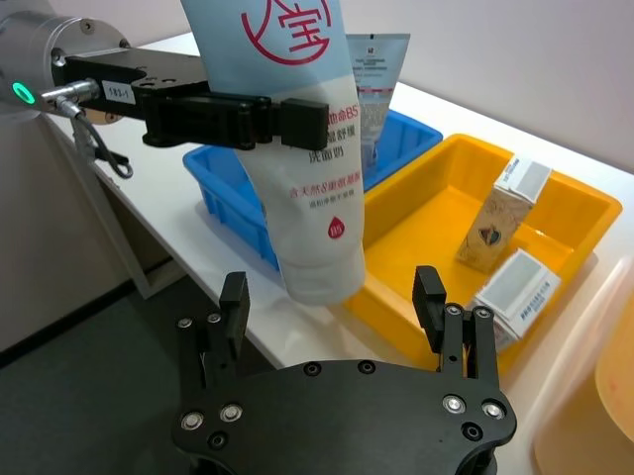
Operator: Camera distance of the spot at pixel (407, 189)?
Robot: Approximately 0.392 m.
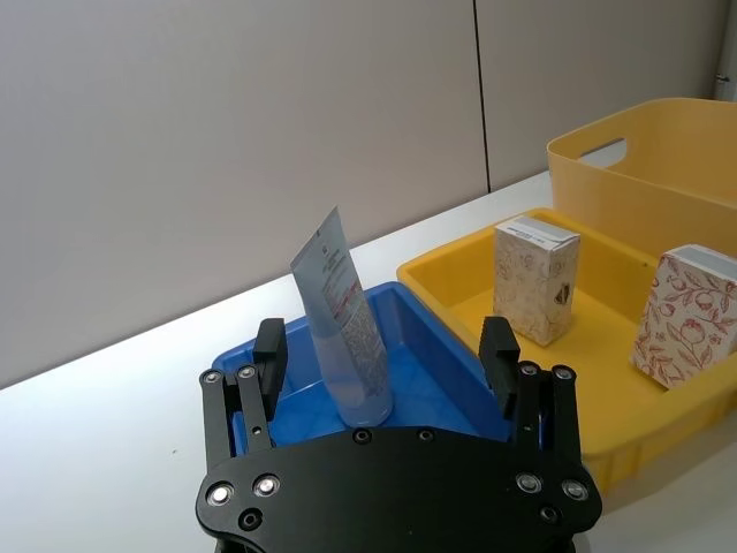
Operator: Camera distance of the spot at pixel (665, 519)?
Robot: Approximately 0.268 m.
